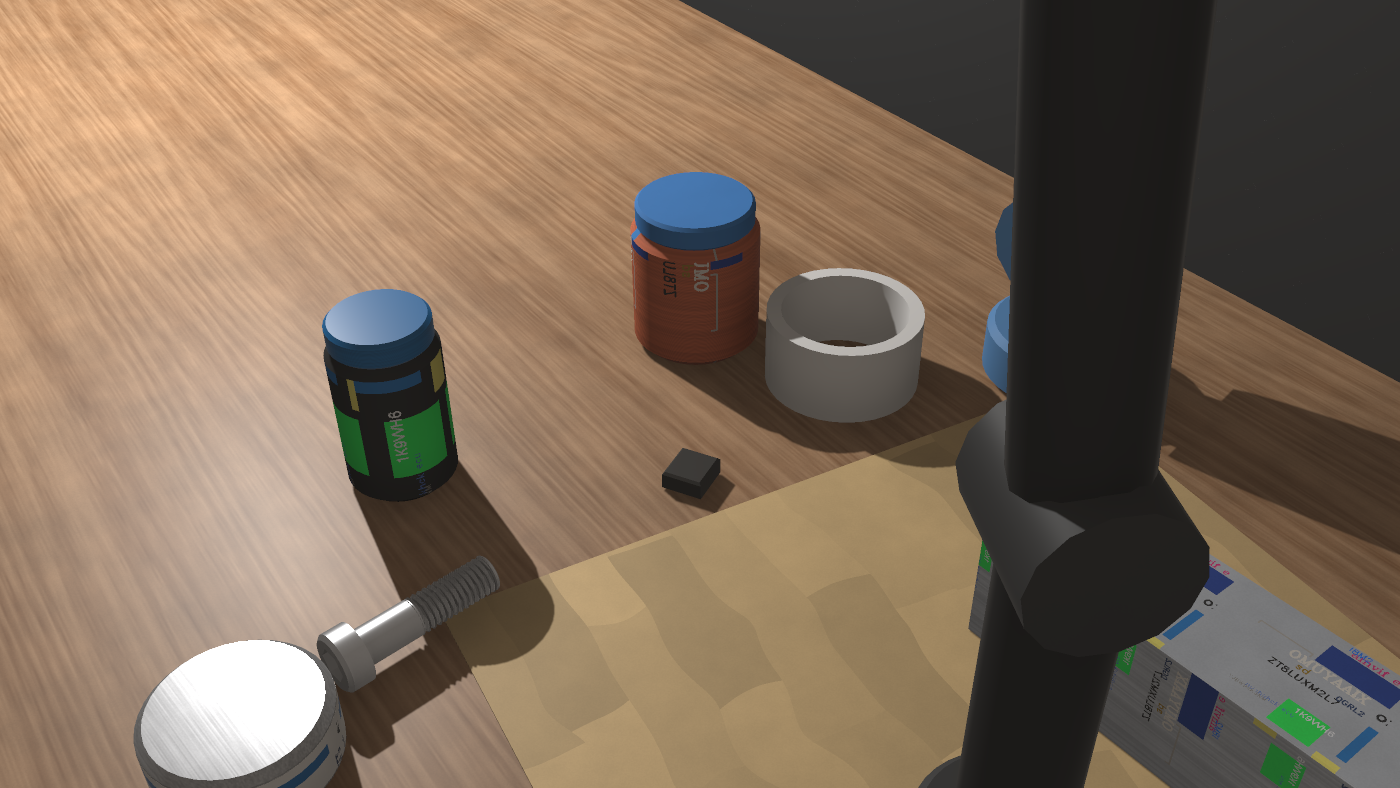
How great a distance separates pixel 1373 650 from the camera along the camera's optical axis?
25.91 inches

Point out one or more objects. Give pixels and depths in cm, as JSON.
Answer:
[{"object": "block", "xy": [691, 473], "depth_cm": 74.9}, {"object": "can", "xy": [243, 721], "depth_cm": 58.6}]

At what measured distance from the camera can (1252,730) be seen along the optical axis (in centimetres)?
54.3

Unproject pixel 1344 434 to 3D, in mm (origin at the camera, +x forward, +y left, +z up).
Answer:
(791, -372, -23)

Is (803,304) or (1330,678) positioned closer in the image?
(1330,678)

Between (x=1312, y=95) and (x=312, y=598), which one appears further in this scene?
(x=1312, y=95)

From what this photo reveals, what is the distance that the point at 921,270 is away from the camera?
36.84 inches

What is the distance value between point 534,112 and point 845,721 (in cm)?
66.9

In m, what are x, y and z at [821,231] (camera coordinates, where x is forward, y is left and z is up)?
(0.978, -0.087, 0.116)

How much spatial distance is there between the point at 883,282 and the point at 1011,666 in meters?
0.406

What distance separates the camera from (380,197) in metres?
1.023

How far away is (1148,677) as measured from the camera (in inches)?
22.82

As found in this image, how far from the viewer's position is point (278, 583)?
0.701 metres

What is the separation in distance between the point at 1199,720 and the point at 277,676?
39.4 cm

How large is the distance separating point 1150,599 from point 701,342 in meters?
0.443

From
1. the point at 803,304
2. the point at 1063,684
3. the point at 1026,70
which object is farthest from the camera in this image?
the point at 803,304

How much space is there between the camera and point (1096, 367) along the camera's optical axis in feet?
1.237

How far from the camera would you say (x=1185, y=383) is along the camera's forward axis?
2.727ft
